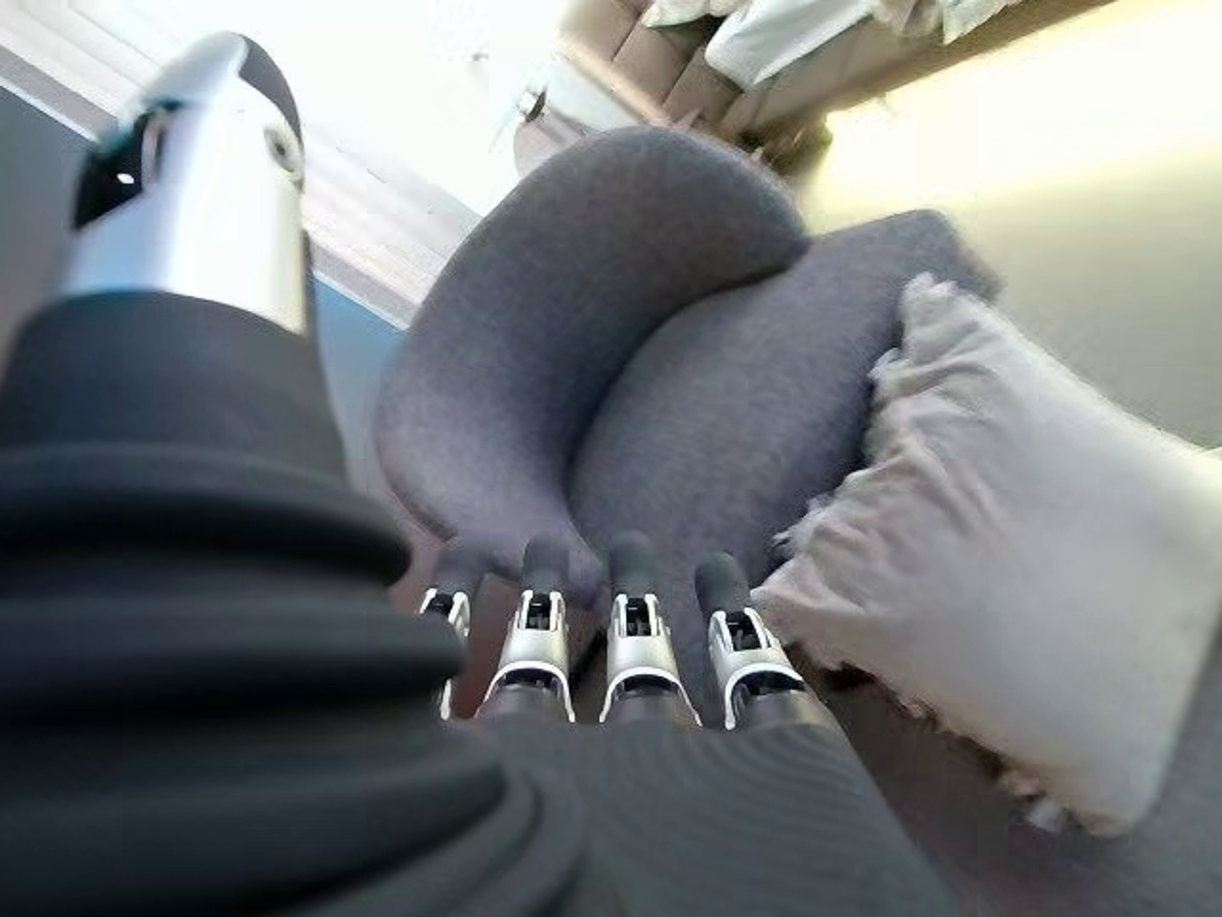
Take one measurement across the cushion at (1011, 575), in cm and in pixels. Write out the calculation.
Real span ≈ 32.5 cm
Endpoints: (930, 707), (1115, 408)
Span in pixels = √((1115 - 930)² + (707 - 408)²) = 352 px
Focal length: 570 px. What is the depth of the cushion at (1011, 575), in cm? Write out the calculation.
Depth = focal length × real span / span in pixels = 570 × 32.5 / 352 = 52.6 cm
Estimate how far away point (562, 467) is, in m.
1.012
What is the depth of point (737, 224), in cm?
85.0
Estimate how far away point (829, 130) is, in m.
1.734
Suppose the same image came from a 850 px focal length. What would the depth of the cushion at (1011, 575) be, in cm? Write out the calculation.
Depth = focal length × real span / span in pixels = 850 × 32.5 / 352 = 78.5 cm
